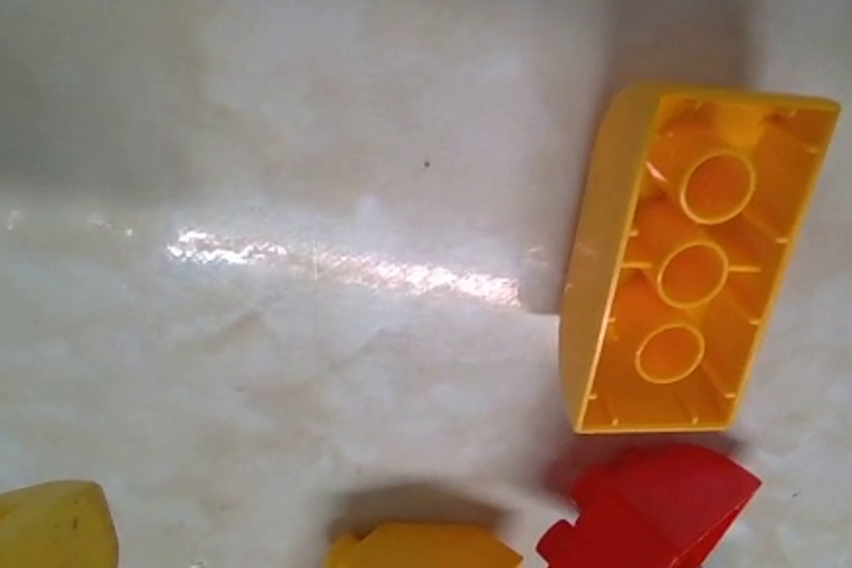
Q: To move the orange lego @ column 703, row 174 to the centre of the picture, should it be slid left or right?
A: left
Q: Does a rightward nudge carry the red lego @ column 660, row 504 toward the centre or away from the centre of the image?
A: away from the centre
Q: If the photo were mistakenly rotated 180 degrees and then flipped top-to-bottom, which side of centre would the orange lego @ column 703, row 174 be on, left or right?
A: left
